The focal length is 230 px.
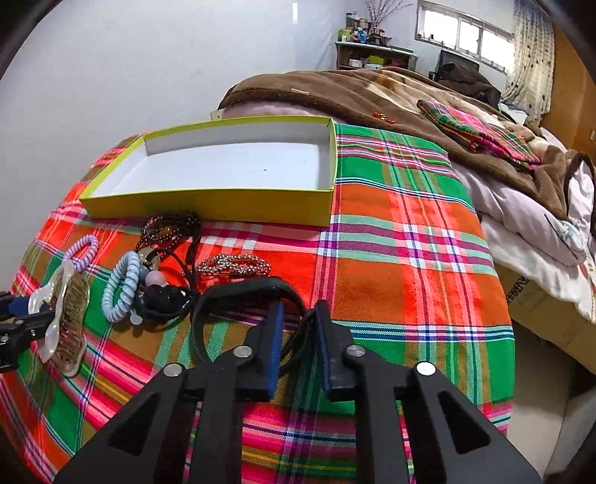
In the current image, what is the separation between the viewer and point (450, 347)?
0.343 ft

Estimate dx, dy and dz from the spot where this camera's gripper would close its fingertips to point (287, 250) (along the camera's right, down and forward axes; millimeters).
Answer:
(-7, -36, 26)

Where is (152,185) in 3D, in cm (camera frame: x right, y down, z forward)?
(-16.5, -7.3, 21.7)

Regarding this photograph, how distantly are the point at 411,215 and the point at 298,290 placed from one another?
4.53 inches

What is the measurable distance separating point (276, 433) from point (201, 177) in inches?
9.04

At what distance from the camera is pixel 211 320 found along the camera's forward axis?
0.409ft

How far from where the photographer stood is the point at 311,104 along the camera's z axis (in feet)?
1.256

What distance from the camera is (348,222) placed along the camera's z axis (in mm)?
170

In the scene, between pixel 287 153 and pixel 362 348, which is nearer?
pixel 362 348

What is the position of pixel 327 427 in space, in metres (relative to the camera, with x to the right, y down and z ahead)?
(0.015, 0.087, 0.087)

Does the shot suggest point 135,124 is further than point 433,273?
Yes

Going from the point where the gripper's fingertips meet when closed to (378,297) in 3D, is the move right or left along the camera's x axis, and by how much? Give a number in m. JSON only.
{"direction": "right", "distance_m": 0.048}

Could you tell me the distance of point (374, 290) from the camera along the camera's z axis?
132 mm

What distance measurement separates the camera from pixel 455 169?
33.1 cm

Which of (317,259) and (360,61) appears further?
(360,61)

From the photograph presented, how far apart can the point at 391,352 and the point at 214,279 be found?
4.55 inches

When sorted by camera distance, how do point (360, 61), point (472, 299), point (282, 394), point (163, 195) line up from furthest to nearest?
1. point (360, 61)
2. point (163, 195)
3. point (472, 299)
4. point (282, 394)

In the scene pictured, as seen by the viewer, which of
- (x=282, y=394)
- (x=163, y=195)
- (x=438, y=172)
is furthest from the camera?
(x=438, y=172)

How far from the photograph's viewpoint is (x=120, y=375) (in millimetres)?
96

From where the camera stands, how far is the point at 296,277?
0.462 ft

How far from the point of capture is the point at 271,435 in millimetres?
85

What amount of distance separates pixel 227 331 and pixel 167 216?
10.9 centimetres

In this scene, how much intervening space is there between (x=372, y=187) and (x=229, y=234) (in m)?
0.132

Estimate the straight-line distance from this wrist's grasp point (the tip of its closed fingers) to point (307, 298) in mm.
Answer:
10

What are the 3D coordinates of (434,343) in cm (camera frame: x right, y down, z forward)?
(8.0, 5.4, 10.8)

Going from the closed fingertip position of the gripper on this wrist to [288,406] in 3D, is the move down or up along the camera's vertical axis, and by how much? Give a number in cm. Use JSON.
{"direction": "down", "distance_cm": 4.1}

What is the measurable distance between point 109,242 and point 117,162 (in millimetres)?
137
